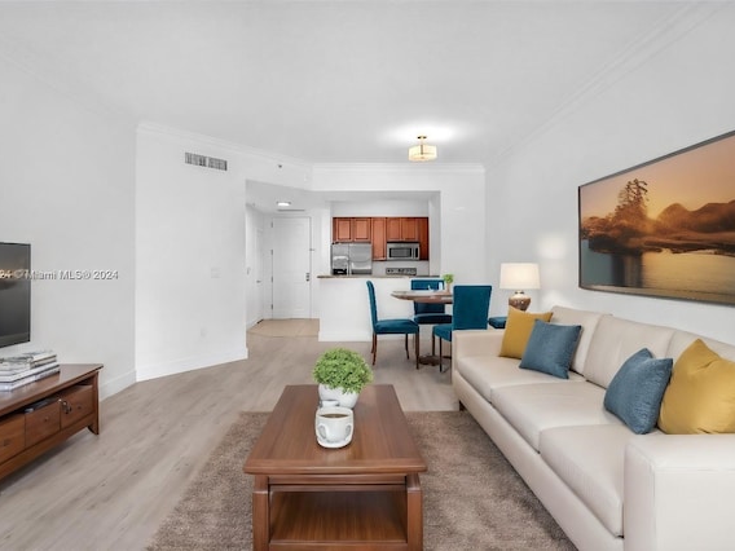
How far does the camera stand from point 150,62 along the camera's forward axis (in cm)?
314

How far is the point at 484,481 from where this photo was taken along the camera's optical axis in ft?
7.49

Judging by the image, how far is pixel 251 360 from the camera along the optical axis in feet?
17.6

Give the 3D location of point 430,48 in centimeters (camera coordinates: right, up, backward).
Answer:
(43, 157, -294)

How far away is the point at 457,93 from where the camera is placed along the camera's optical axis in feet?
12.2

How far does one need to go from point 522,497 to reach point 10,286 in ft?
10.7

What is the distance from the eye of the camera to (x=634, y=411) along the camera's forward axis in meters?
1.82

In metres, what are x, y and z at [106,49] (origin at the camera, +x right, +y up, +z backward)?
(-1.82, 1.58, -2.96)

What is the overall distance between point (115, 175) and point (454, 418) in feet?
12.5

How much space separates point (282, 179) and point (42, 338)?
347cm

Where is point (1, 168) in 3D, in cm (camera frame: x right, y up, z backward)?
(-245, 71, -283)

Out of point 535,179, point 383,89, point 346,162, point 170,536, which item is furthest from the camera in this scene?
point 346,162

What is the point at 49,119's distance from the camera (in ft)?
10.8

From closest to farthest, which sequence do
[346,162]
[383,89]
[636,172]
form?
1. [636,172]
2. [383,89]
3. [346,162]

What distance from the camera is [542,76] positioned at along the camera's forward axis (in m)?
3.39

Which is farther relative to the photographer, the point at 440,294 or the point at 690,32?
the point at 440,294

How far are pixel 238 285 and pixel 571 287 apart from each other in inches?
149

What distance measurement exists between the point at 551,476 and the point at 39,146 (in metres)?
3.95

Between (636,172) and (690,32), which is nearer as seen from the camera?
(690,32)

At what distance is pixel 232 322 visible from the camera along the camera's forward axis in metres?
5.31

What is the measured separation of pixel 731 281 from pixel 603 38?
1735 millimetres

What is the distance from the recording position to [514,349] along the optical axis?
3.21m

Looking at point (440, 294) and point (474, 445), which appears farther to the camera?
point (440, 294)
